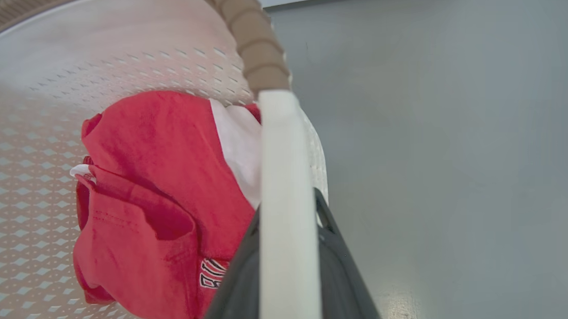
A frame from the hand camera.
Estimate the real-world distance between the spot at pixel (x=432, y=55) and the spot at pixel (x=335, y=18). Tell me briefly.
Answer: Straight line: 8.5 cm.
distance from the spot at pixel (x=423, y=42) to the spot at pixel (x=357, y=70)? Tell me briefly.
Answer: 5.3 cm
What's the distance from my viewpoint to the spot at pixel (x=423, y=42)? Answer in a sentence.
Answer: That's 19.0 cm.
Let me know the depth of the spot at pixel (x=396, y=34). Answer in a sentence.
Answer: The camera is 19.6 cm from the spot at pixel (x=396, y=34).
What depth would a depth sensor at the camera report for the spot at pixel (x=357, y=70)? Answer in a sentence.
Answer: It's 20.5 cm away.
